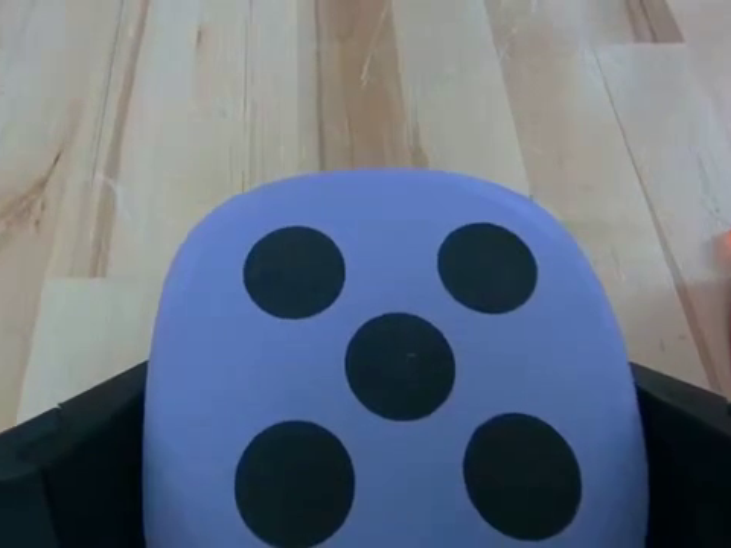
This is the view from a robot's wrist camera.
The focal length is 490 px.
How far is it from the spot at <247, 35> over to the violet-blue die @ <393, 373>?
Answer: 0.196 m
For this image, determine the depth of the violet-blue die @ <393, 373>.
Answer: 0.072 m
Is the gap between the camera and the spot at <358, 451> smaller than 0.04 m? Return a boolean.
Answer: false
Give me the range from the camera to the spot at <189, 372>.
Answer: 0.070 m
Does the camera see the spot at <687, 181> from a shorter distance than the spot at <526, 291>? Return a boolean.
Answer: false
